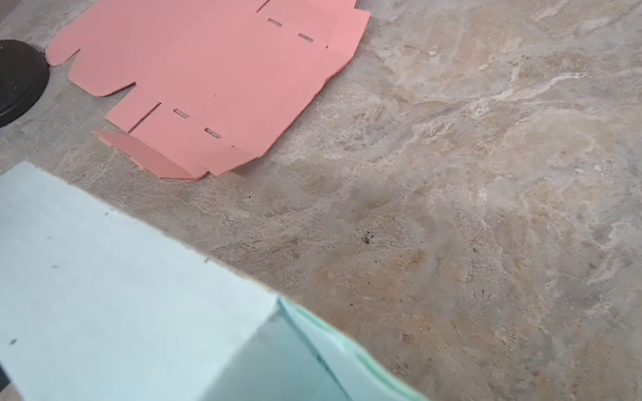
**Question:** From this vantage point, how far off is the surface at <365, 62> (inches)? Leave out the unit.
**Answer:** 18.4

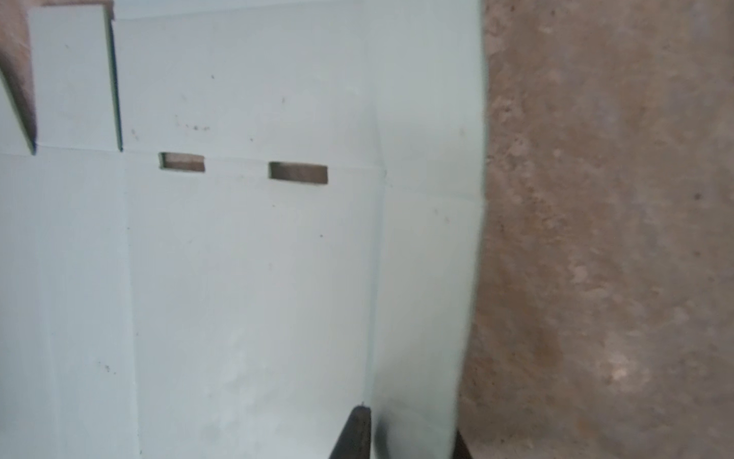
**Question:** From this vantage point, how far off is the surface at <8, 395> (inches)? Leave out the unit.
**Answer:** 6.5

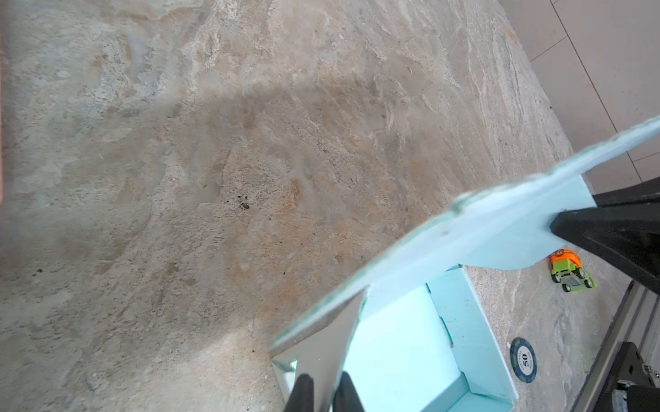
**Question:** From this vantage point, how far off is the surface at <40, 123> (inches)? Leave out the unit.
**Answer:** 6.6

